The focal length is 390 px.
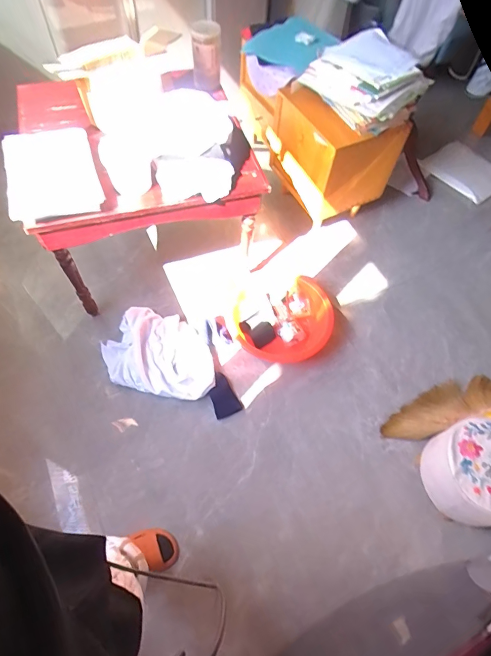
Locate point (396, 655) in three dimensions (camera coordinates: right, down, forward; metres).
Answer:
(0.300, 0.649, 0.780)

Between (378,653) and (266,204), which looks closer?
(378,653)

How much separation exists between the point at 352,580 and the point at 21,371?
126.9cm

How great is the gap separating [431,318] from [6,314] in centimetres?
165.9

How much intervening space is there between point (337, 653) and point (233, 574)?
13.68 inches

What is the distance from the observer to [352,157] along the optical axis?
1.408 metres

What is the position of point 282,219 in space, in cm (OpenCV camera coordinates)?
(17.3, -50.4, 182.7)

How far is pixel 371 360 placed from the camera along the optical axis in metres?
1.437

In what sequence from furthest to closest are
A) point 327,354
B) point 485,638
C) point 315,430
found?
point 327,354
point 315,430
point 485,638

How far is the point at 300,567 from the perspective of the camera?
1.098 m

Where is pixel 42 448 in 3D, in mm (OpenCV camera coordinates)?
(-643, 382, 1243)

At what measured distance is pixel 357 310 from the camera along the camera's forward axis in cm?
153.4

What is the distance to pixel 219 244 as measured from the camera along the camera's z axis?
1.607 meters

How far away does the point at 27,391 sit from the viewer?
135.6 cm

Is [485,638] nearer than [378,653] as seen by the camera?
Yes

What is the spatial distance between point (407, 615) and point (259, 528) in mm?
436

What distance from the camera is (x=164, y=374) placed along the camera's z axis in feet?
4.302

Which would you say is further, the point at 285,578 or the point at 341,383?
the point at 341,383

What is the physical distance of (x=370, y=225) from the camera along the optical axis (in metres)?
1.758

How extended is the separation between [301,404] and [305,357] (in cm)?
16.3

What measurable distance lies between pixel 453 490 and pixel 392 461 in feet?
0.816

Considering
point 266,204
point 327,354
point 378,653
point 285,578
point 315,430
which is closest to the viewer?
point 378,653

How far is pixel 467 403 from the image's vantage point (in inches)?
51.68
